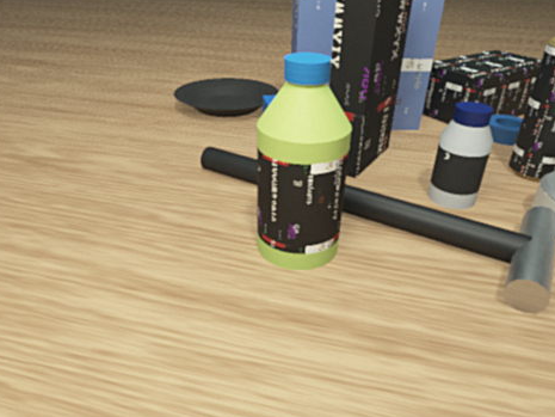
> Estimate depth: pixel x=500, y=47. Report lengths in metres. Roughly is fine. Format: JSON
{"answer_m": 1.05}
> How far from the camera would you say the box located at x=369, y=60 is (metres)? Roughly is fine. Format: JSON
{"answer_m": 0.41}
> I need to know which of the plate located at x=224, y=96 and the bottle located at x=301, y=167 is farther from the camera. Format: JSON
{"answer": "plate"}
